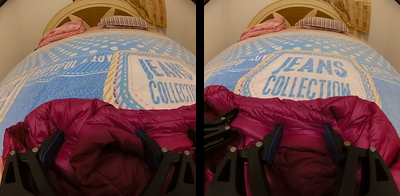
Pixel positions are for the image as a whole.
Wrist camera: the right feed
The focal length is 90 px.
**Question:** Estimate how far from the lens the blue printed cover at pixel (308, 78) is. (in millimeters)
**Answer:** Approx. 193 mm

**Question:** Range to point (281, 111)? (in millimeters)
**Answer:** Approx. 115 mm

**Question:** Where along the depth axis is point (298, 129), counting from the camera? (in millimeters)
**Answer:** Approx. 109 mm

